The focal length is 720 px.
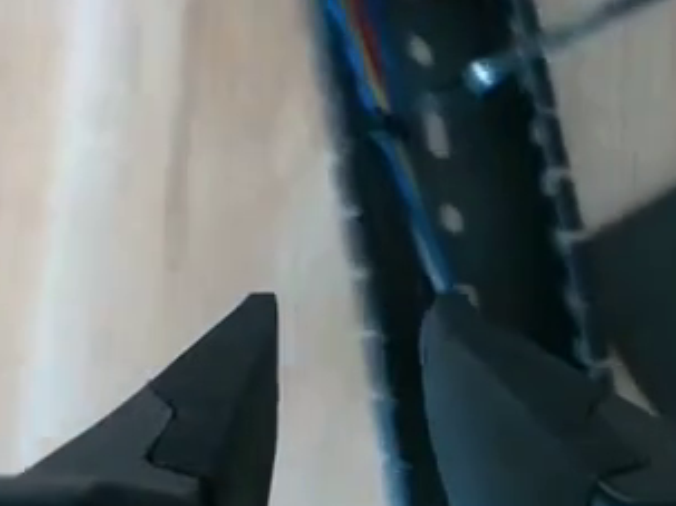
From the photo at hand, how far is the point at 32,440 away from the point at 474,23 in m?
0.179

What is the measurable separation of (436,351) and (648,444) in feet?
0.109

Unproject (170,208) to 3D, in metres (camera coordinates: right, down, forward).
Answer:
(-0.051, -0.014, 0.215)

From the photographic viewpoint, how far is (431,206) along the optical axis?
20.0cm

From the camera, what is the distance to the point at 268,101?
213 mm

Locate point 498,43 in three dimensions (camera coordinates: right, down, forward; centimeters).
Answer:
(4.4, -5.8, 20.0)

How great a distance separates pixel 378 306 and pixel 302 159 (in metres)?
0.048

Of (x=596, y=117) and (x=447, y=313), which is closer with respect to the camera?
(x=447, y=313)

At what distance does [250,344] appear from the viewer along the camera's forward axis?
8.6 cm

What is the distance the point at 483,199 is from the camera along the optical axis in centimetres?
19.9

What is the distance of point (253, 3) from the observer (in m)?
0.214

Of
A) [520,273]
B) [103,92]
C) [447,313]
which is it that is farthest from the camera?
[103,92]

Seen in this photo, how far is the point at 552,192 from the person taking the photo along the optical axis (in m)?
0.198

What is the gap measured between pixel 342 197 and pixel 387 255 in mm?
22

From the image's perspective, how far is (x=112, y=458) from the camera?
0.059 meters

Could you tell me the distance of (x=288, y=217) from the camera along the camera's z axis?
0.694 feet

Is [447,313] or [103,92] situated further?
[103,92]

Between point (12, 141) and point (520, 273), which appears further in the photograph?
point (12, 141)

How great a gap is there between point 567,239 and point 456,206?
0.099 feet

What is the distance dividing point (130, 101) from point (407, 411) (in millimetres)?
123

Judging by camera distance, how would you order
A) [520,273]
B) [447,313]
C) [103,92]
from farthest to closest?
[103,92]
[520,273]
[447,313]

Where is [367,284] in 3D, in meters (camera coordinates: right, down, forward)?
(0.008, 0.008, 0.204)

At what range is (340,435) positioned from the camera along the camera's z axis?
208 millimetres
